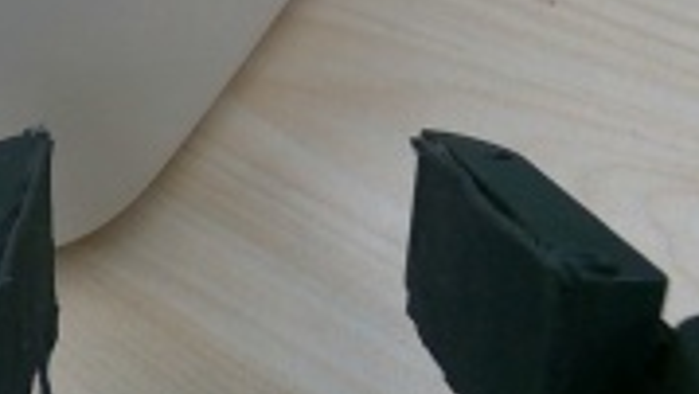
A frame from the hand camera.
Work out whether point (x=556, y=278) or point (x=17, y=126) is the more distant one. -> point (x=17, y=126)
